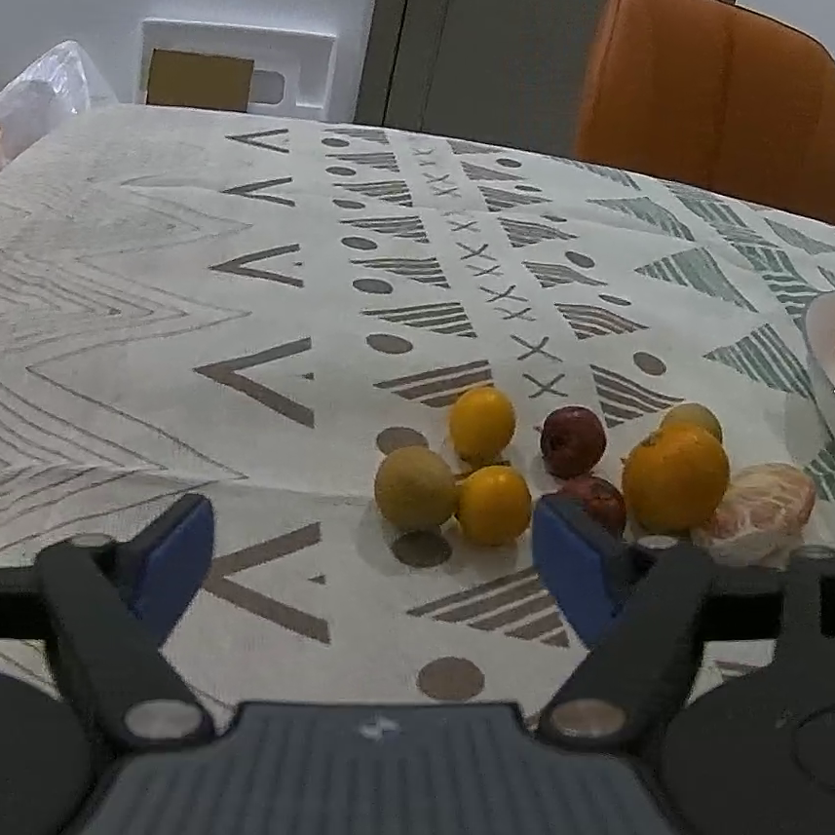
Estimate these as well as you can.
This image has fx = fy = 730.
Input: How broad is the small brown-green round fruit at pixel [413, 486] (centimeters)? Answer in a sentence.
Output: From the image, the width of the small brown-green round fruit at pixel [413, 486] is estimated at 2.5cm.
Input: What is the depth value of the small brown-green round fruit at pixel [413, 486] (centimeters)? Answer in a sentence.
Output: The camera depth at the small brown-green round fruit at pixel [413, 486] is 21.5cm.
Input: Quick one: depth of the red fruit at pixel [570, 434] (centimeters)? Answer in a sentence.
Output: From the viewpoint of this photo, the red fruit at pixel [570, 434] is 24.9cm away.
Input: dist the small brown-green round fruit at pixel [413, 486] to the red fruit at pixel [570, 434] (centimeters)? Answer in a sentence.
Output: The distance separating the small brown-green round fruit at pixel [413, 486] and the red fruit at pixel [570, 434] is roughly 6.7cm.
